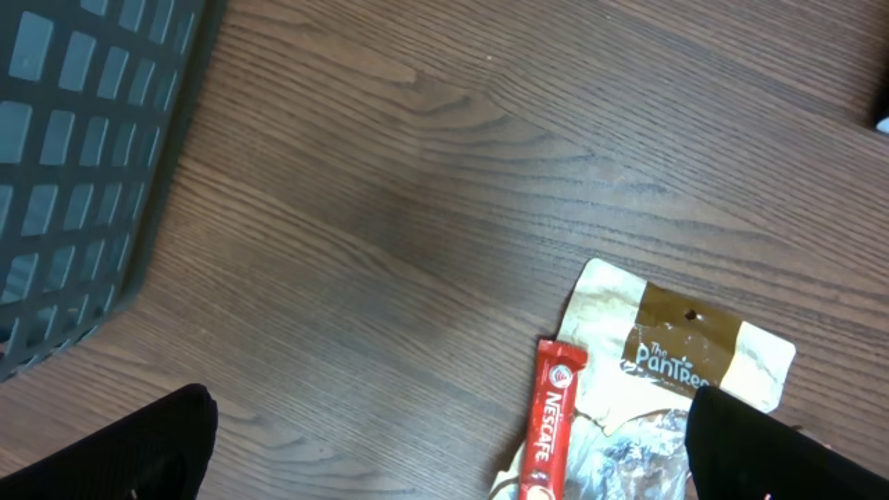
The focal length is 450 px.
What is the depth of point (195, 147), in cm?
32.4
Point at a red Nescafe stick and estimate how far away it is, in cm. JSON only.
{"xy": [560, 356], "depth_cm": 30.9}
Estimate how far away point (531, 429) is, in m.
0.311
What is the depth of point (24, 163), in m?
0.191
